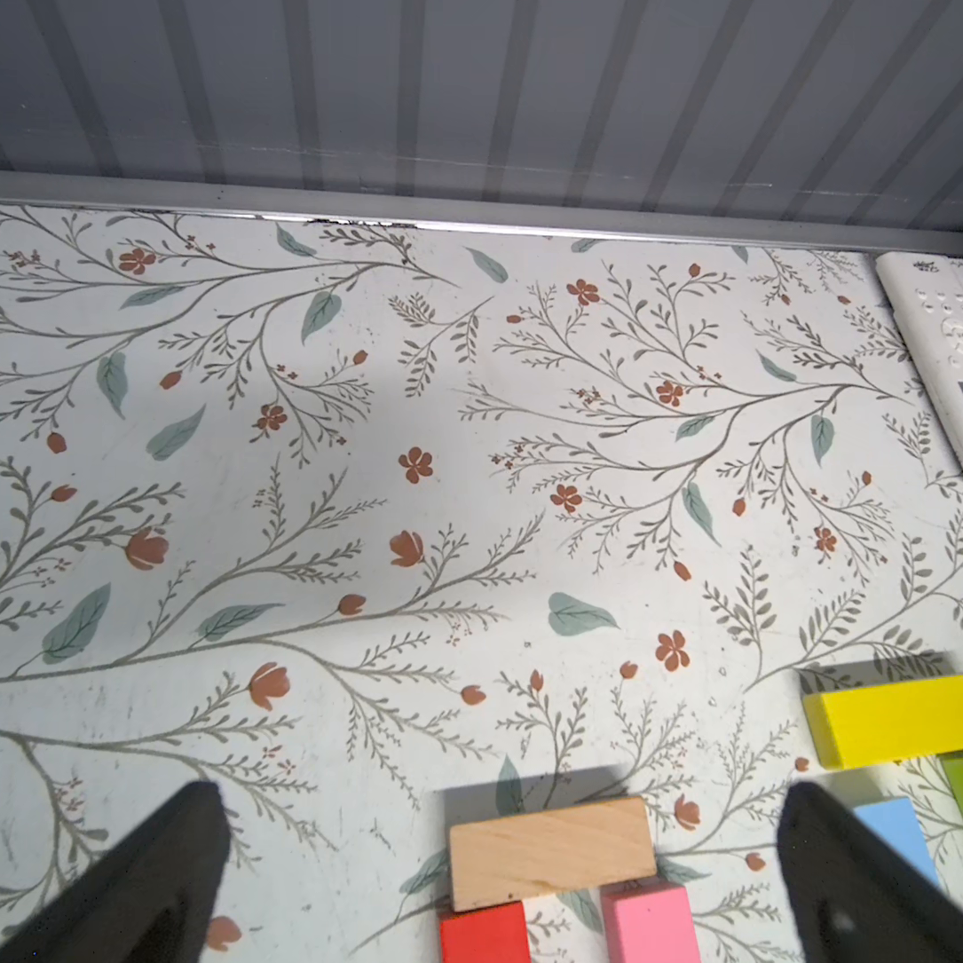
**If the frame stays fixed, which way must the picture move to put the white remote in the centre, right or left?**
left

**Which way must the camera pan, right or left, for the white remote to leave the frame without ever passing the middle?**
left

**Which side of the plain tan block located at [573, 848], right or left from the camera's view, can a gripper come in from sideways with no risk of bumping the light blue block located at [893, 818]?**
left

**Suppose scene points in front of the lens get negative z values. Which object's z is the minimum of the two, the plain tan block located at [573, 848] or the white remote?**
the white remote

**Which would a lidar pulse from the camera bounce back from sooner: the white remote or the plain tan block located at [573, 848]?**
the plain tan block

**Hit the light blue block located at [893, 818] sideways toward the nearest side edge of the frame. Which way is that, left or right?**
right

